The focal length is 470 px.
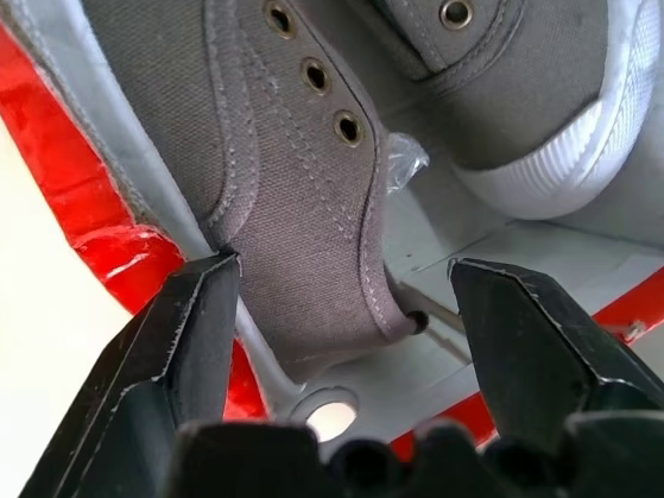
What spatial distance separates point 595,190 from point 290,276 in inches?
3.47

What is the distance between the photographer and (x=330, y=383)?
12.7cm

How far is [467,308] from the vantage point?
4.22 inches

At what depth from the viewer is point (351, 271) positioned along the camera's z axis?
0.111 meters

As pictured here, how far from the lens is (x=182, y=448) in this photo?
51 mm

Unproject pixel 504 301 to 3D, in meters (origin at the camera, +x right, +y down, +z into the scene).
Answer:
(0.031, 0.009, 0.086)

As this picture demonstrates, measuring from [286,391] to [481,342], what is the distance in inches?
1.92

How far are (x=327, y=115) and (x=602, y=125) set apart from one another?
69mm

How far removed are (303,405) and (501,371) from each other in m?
0.055

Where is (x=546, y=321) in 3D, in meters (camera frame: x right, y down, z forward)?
(0.032, 0.011, 0.072)

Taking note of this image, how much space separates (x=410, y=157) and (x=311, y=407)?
68 millimetres

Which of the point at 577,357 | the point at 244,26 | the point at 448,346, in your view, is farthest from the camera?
the point at 448,346

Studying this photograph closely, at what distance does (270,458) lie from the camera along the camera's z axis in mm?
50

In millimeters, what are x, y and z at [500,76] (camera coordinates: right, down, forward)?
(42, -43, 118)

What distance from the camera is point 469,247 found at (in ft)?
0.601

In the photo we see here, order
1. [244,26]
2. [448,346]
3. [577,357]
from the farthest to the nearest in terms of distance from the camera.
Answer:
[448,346] → [244,26] → [577,357]

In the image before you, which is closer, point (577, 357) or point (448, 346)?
point (577, 357)

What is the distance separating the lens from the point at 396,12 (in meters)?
0.116

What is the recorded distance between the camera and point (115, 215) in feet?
0.297

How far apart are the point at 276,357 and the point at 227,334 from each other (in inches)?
0.79

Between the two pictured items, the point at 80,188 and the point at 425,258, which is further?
the point at 425,258

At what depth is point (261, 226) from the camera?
100mm
